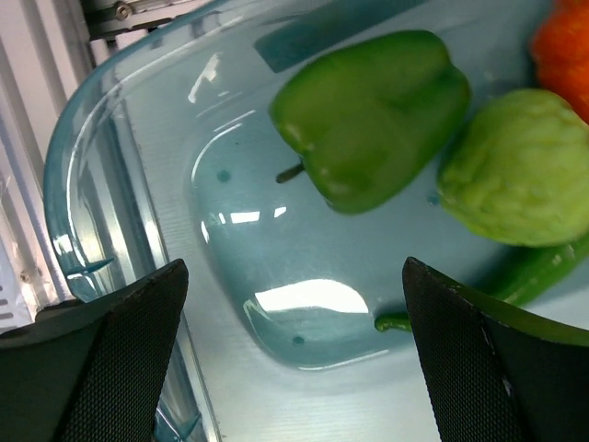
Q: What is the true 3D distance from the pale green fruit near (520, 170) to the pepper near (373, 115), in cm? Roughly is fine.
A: About 7cm apart.
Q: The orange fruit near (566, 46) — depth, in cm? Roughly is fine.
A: 17cm or so.
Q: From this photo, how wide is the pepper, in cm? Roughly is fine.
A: Approximately 9cm.
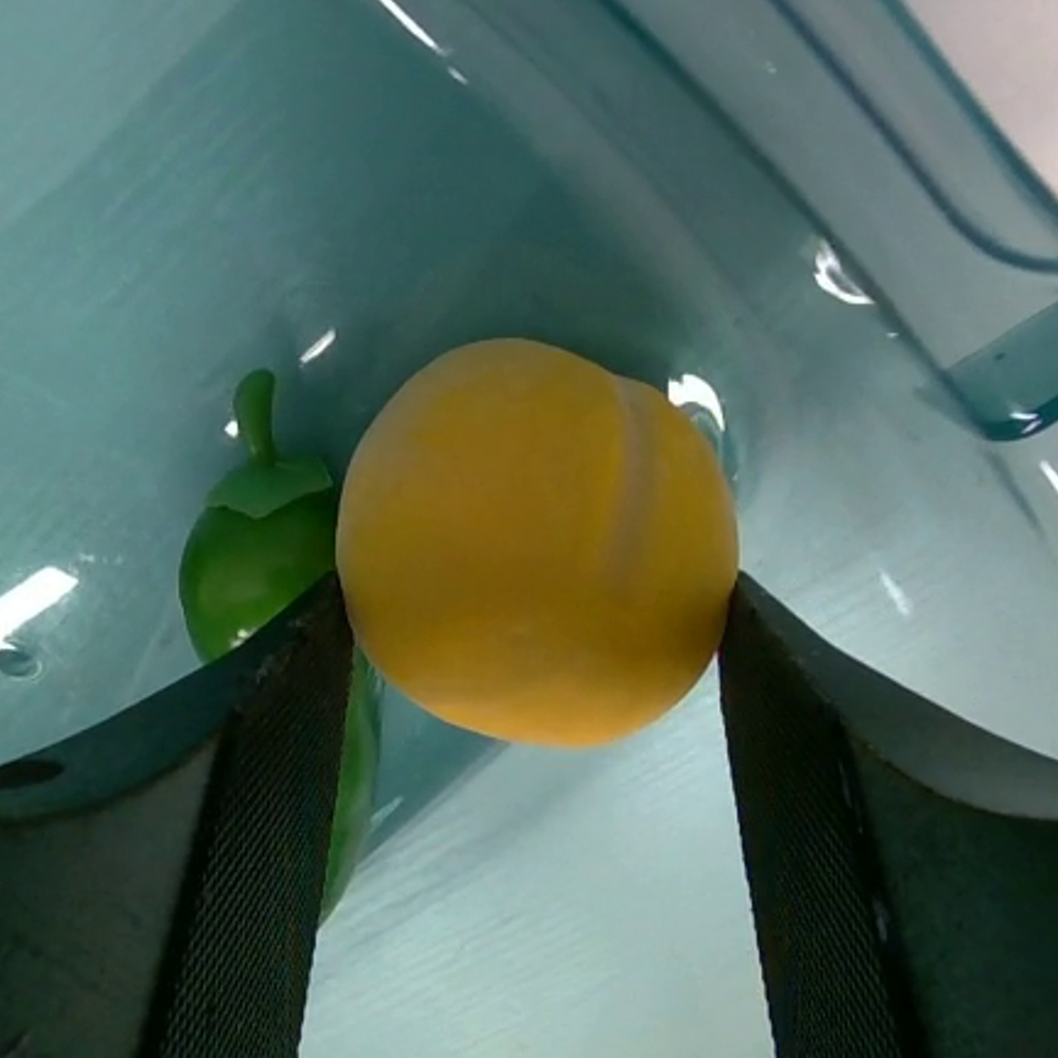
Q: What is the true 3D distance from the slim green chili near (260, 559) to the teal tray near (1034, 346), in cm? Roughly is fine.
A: About 14cm apart.
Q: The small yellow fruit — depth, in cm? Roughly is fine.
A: 12cm or so.
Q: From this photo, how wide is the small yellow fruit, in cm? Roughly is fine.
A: Approximately 6cm.
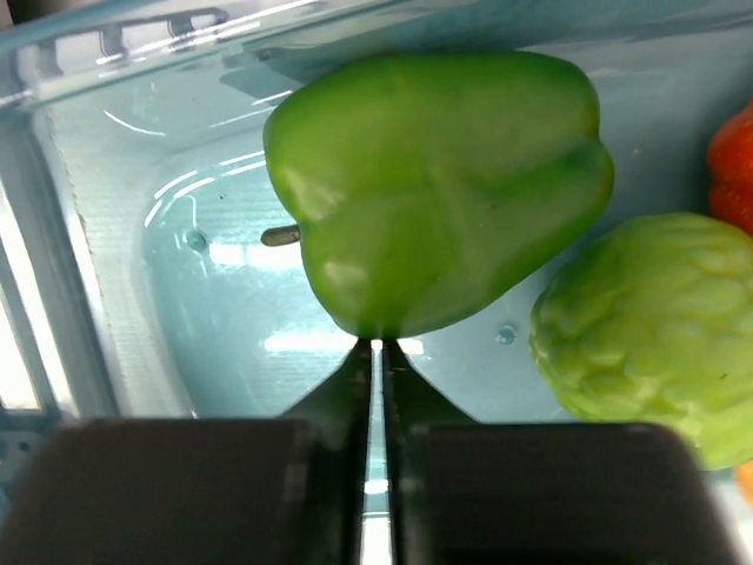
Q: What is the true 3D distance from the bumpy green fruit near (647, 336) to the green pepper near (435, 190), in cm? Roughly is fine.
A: About 7cm apart.
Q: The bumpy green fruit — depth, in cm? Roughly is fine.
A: 12cm or so.
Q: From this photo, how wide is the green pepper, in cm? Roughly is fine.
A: Approximately 9cm.
